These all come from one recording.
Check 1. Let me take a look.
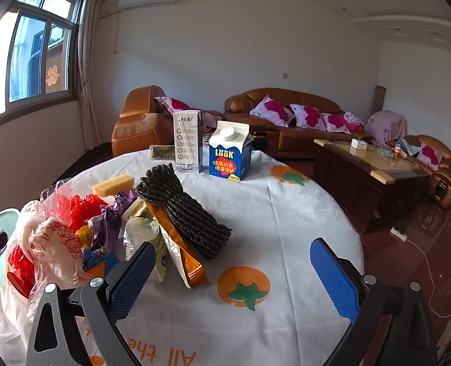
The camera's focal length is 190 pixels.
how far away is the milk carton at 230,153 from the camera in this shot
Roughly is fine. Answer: Roughly 0.4 metres
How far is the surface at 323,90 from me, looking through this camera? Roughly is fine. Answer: Roughly 2.7 metres
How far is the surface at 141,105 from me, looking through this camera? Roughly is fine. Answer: Roughly 1.3 metres
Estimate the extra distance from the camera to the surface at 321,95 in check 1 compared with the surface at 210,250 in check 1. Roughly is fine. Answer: Roughly 2.6 metres
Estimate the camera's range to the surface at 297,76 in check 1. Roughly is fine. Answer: Roughly 2.6 metres
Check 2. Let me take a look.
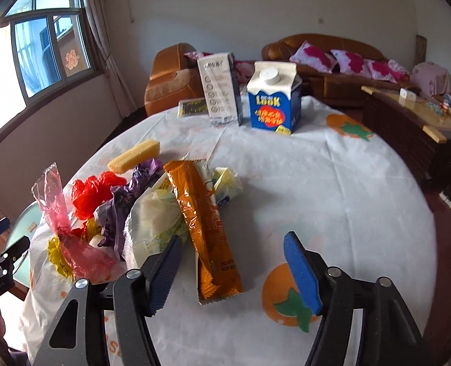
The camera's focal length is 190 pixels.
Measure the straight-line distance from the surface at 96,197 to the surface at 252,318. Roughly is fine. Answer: Roughly 0.2 metres
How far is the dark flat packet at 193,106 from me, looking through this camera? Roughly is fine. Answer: Roughly 0.4 metres
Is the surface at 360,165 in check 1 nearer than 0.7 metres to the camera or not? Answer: No
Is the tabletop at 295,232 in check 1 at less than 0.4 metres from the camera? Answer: Yes
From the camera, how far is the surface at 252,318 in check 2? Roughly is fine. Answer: Roughly 0.1 metres
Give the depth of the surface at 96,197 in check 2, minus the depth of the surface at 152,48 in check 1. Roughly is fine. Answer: -1.8 metres
